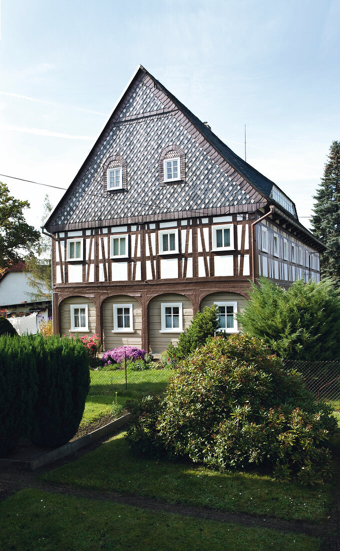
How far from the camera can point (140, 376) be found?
53.5 ft

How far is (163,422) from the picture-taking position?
8.34 metres

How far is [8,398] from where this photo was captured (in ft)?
25.7

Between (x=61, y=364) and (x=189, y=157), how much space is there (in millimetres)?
13427

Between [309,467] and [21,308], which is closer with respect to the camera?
[309,467]

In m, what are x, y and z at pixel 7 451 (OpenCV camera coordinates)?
(-3.01, 3.25, 8.35)

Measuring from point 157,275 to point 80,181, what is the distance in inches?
254

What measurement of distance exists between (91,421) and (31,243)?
113 ft

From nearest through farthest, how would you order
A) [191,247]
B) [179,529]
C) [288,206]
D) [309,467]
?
1. [179,529]
2. [309,467]
3. [191,247]
4. [288,206]

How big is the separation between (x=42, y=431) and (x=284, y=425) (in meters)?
4.49

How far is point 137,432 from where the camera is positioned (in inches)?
334

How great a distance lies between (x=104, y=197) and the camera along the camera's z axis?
2189 cm

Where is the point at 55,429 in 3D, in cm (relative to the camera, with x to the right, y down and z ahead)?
(-217, 292, 858)

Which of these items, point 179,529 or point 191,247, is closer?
point 179,529

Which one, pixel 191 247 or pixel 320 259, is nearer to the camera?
pixel 191 247

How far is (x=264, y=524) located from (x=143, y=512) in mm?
1622

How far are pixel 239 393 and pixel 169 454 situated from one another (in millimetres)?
1679

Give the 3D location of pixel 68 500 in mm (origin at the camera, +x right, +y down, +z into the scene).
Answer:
(-1475, 3268, 6590)

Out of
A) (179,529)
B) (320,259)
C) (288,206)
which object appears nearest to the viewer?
(179,529)

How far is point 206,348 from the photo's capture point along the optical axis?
910 cm

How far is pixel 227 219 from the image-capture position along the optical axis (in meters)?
19.0

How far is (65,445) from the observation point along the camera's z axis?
28.9 feet

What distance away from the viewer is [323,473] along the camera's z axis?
7234 millimetres
